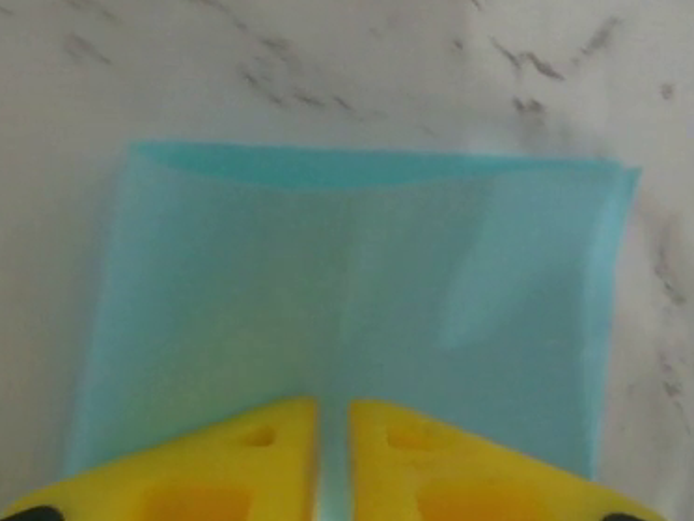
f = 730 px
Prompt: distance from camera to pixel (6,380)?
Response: 7.3 cm

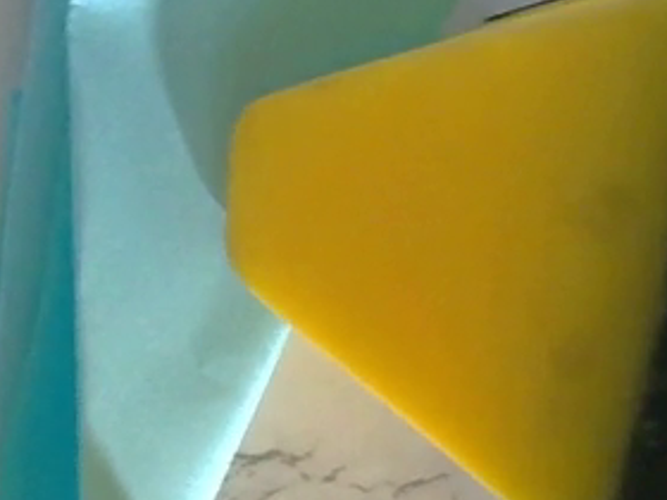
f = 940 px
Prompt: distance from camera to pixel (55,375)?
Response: 8.9 cm

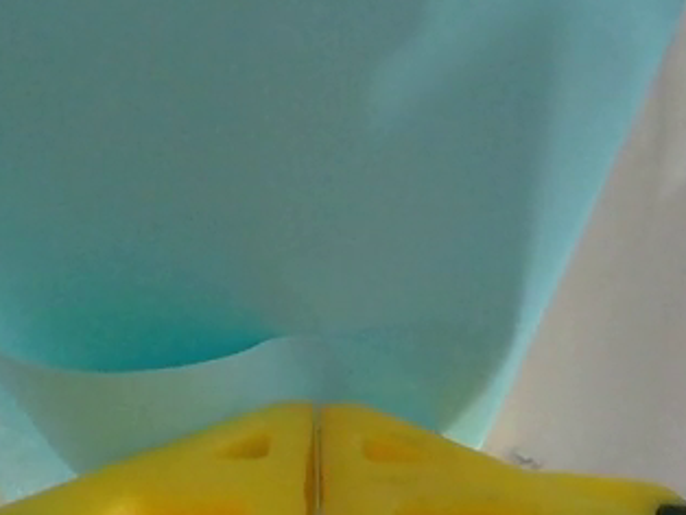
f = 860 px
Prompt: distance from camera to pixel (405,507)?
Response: 7.1 cm

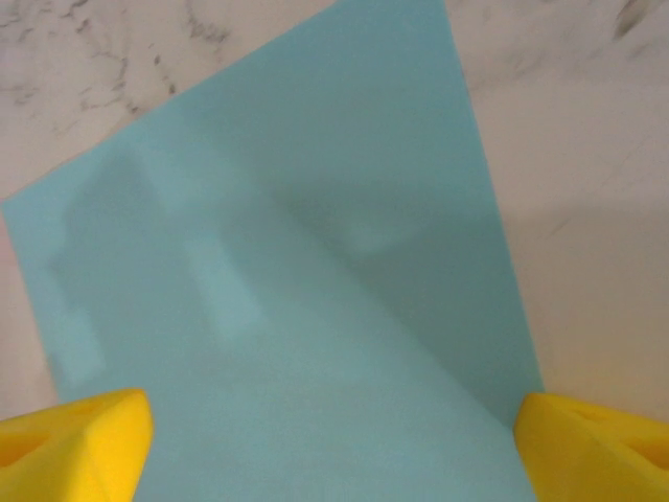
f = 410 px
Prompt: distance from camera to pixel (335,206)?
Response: 10.4 cm

